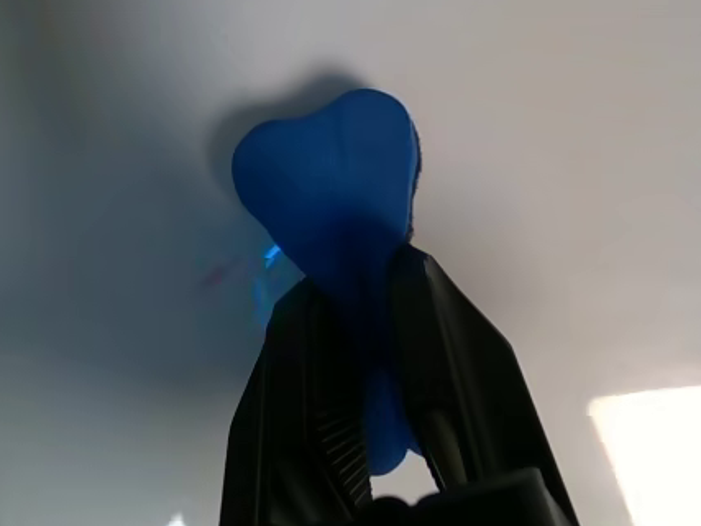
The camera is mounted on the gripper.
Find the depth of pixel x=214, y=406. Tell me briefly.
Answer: I'd estimate 6.4 inches.
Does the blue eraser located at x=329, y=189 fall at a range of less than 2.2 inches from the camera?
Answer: No
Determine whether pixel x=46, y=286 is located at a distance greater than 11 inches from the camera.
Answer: No
